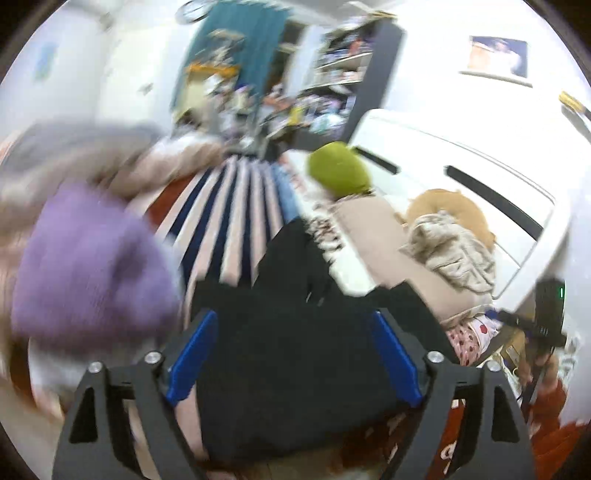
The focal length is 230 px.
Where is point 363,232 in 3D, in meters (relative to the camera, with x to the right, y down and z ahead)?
(0.250, -0.061, 0.797)

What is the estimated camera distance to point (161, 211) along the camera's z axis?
0.62 meters

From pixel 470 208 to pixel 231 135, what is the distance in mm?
1959

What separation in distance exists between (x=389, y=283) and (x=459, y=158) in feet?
2.35

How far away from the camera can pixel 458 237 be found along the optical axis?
0.55 m

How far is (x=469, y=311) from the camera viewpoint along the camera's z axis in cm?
51.5

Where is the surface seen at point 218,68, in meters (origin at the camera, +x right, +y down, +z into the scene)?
(-0.946, -2.230, 2.000)

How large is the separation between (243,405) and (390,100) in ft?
6.45

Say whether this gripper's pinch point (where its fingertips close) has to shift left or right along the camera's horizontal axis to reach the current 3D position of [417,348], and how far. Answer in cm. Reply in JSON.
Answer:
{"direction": "right", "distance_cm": 5.1}

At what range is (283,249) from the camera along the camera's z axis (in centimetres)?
61.1

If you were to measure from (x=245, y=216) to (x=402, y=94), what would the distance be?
1.50 m

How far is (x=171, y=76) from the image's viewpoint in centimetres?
202.6

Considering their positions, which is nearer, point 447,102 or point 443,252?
point 443,252

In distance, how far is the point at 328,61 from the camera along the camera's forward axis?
190.6cm

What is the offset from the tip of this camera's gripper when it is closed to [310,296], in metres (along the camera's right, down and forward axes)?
(0.035, 0.073, 0.375)

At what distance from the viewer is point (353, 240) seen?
80.6cm

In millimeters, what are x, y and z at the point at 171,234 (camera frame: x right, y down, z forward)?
(-336, -40, 549)

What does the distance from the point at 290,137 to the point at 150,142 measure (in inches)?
46.33

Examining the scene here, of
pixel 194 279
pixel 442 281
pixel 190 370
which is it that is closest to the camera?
pixel 190 370

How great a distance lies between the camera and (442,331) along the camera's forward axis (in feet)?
1.30

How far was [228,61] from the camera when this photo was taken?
2.01 m

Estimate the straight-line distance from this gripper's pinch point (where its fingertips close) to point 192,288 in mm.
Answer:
365

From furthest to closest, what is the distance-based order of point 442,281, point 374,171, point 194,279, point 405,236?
point 374,171
point 405,236
point 442,281
point 194,279

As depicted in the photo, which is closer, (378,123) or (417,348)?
(417,348)

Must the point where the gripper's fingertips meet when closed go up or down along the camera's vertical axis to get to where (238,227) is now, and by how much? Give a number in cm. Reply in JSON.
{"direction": "up", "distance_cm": 10.2}

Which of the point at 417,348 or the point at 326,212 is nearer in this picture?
the point at 417,348

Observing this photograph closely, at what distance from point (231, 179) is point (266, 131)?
183.0cm
